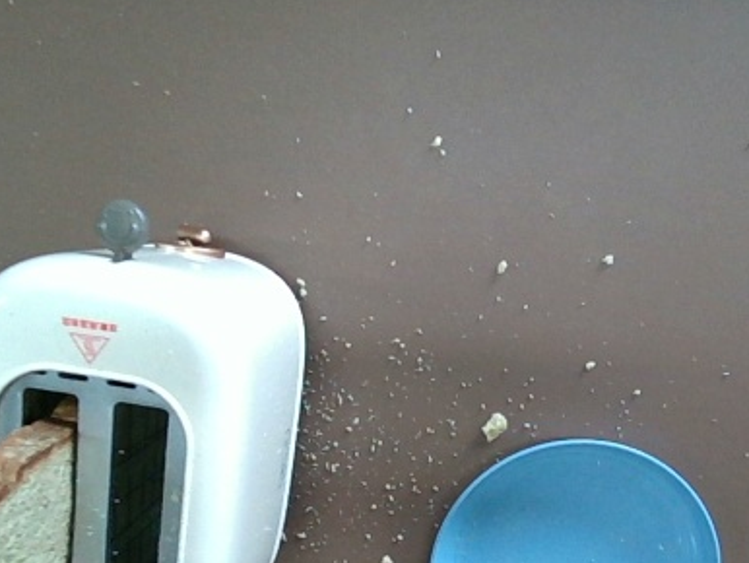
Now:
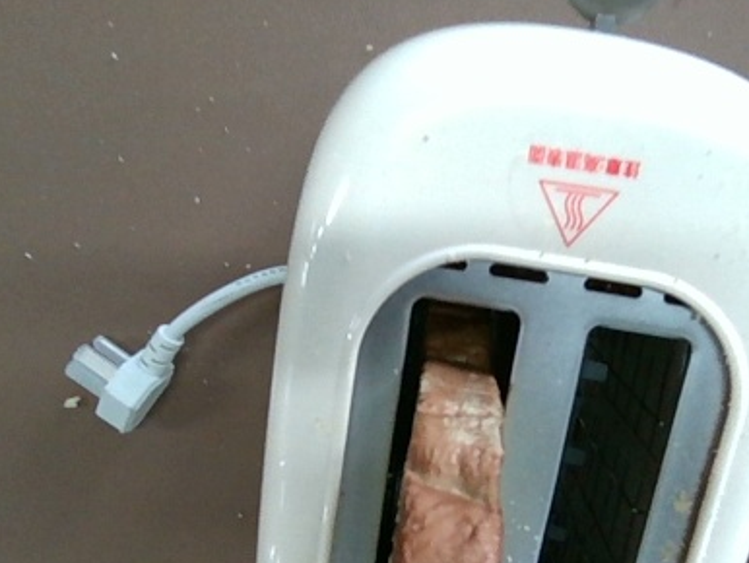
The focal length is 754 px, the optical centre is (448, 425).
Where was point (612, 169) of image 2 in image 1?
[103, 328]
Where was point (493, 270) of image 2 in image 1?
[60, 375]
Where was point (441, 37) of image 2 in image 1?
[27, 264]
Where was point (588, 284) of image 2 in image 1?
[109, 382]
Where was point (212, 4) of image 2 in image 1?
[7, 201]
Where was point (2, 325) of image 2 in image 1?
out of view
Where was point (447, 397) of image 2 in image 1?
[22, 436]
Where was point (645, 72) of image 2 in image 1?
[121, 281]
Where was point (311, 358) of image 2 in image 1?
out of view
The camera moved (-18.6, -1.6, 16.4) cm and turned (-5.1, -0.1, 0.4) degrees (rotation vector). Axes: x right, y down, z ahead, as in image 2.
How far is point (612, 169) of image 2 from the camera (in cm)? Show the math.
Same point in image 1: (103, 328)
Lens distortion: small
With the camera's turn undone = (103, 328) rotated by (5.1, 0.1, -0.4) degrees = (98, 261)
Parallax in x = 98 - 612 = -514 px
Pixels from centre = 98 - 448 = -350 px
Depth = (focal length * move right - pixels from centre * move ahead) / parallax = (754 * (-18.6) - (-350) * 16.4) / (-514) = (-14024.4 - (-5740)) / (-514) = -8284.4 / (-514) = 16.1 cm
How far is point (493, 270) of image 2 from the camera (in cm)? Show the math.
Same point in image 1: (60, 375)
Lens distortion: small
With the camera's turn undone = (60, 375) rotated by (5.1, 0.1, -0.4) degrees = (57, 310)
Parallax in x = 57 - 493 = -436 px
Pixels from centre = 57 - 448 = -391 px
Depth = (focal length * move right - pixels from centre * move ahead) / parallax = (754 * (-18.6) - (-391) * 16.4) / (-436) = (-14024.4 - (-6412.4)) / (-436) = -7612 / (-436) = 17.5 cm
